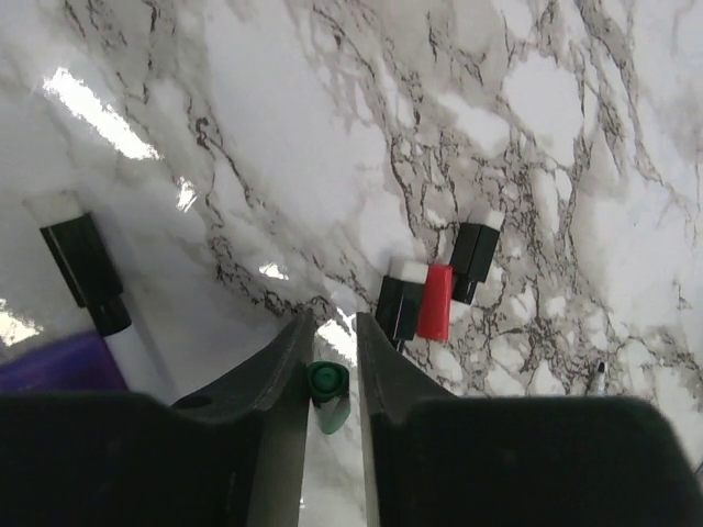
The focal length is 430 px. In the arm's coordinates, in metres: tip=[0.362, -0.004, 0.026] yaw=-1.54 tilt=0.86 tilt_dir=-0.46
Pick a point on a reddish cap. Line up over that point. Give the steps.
Reddish cap: at (433, 323)
Where the gripper would land: (321, 315)
Error right in the image: about 0.045 m
Error up in the image: about -0.006 m
Image right, in the arm's axes = (cos(yaw), sin(yaw)) = (cos(-1.54), sin(-1.54)) = (0.031, -1.000)
Image up, in the arm's axes = (-sin(yaw), cos(yaw)) = (1.000, 0.031)
Move = error right * image right + error up * image up = 0.045 * (0.031, -1.000) + (-0.006) * (1.000, 0.031) = (-0.005, -0.045) m
New position = tip + move = (0.362, -0.004) + (-0.005, -0.045) = (0.357, -0.049) m
Length of the move = sqrt((-0.005)^2 + (-0.045)^2) = 0.045 m
Lined up before the move (within 0.02 m)? 0.045 >= 0.02, so no
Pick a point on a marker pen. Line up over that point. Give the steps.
Marker pen: at (69, 231)
Where the gripper would land: (321, 315)
Error right in the image: about -0.076 m
Error up in the image: about 0.034 m
Image right, in the arm's axes = (cos(yaw), sin(yaw)) = (cos(-1.54), sin(-1.54)) = (0.031, -1.000)
Image up, in the arm's axes = (-sin(yaw), cos(yaw)) = (1.000, 0.031)
Move = error right * image right + error up * image up = -0.076 * (0.031, -1.000) + 0.034 * (1.000, 0.031) = (0.032, 0.077) m
New position = tip + move = (0.362, -0.004) + (0.032, 0.077) = (0.394, 0.073) m
Length of the move = sqrt(0.032^2 + 0.077^2) = 0.083 m
Lined up before the move (within 0.02 m)? 0.083 >= 0.02, so no
